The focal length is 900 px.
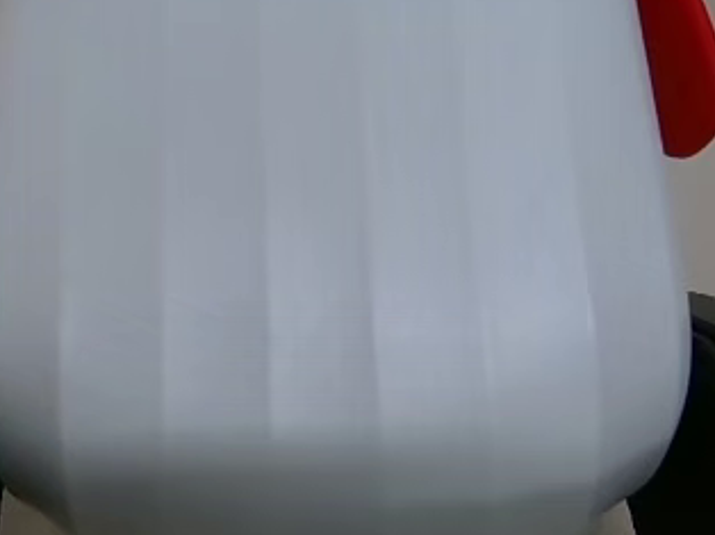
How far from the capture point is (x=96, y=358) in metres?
0.066

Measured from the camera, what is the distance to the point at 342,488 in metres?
0.066

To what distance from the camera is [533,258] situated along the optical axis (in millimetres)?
72

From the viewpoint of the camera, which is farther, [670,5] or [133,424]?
[670,5]

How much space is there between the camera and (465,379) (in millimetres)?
68

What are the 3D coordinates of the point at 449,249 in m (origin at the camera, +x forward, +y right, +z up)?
(0.071, 0.007, 0.001)

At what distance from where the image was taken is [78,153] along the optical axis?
0.072 m

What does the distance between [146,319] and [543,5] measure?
44 mm

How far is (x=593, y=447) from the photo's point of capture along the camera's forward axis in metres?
0.070

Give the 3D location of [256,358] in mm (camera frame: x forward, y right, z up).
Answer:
(67, -8, -7)

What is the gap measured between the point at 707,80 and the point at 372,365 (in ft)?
0.188

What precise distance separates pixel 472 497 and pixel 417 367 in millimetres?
10

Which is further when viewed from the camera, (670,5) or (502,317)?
(670,5)

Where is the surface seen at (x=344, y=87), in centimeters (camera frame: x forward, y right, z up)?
(7.5, -0.1, 1.5)

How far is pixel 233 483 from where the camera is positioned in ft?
0.216

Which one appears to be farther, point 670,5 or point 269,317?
point 670,5

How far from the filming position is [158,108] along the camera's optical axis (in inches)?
2.90

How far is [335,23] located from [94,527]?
0.151 ft

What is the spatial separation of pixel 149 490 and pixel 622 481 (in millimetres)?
37

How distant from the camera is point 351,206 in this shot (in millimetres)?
71
